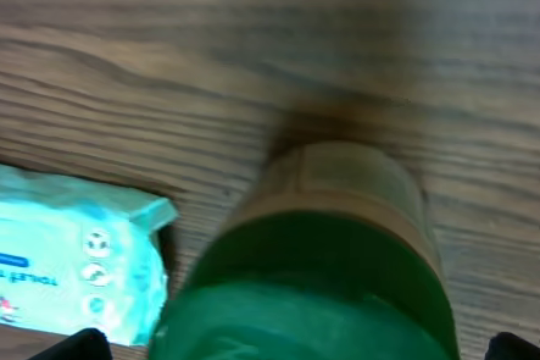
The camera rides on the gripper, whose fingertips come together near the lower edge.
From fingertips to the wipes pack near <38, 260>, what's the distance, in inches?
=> 4.9 in from the fingertips.
